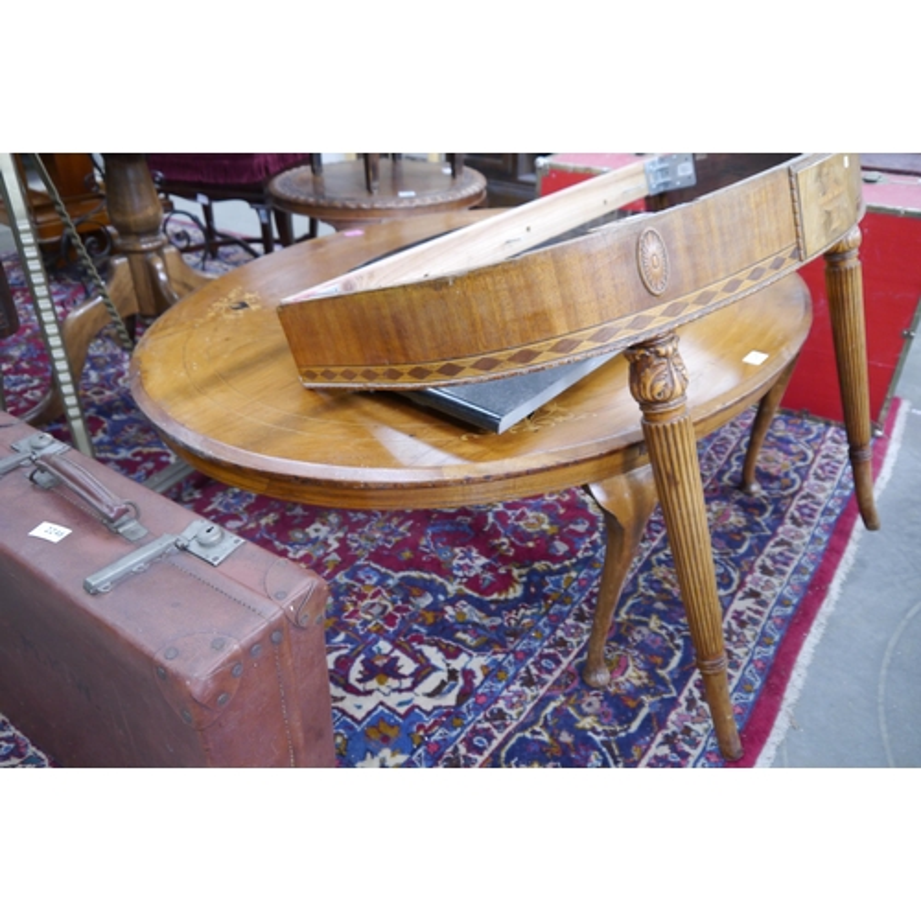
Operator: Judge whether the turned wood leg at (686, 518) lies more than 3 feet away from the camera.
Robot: Yes
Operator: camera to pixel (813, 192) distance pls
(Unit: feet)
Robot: About 4.2 feet
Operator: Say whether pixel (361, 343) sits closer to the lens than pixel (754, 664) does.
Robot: Yes
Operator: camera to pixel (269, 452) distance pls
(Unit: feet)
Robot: About 4.2 feet
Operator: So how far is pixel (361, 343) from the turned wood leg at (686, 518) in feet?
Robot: About 1.6 feet
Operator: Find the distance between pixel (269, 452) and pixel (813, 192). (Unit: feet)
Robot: About 2.5 feet
